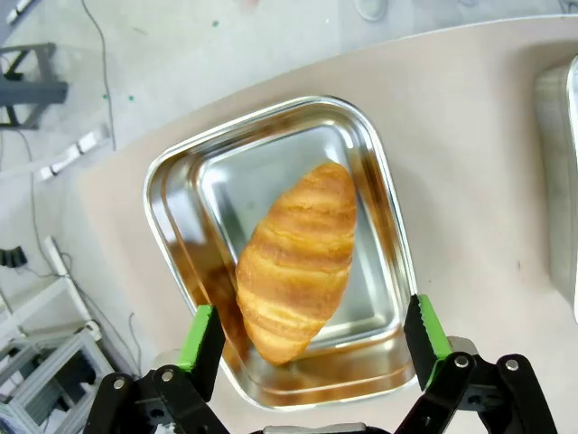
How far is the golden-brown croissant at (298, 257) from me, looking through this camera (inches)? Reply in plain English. Looking through the camera, the golden-brown croissant at (298, 257) is about 6.9 in away.
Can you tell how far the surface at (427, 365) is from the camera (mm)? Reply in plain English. The surface at (427, 365) sits 99 mm from the camera.
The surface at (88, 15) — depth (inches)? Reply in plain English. Measured from the camera, the surface at (88, 15) is 39.7 in away.
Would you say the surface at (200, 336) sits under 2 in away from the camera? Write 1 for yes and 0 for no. 0
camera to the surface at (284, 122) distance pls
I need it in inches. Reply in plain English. Looking through the camera, the surface at (284, 122) is about 6.9 in away.
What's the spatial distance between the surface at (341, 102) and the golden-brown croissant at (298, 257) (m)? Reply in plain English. The vector from the surface at (341, 102) to the golden-brown croissant at (298, 257) has a length of 0.084 m.
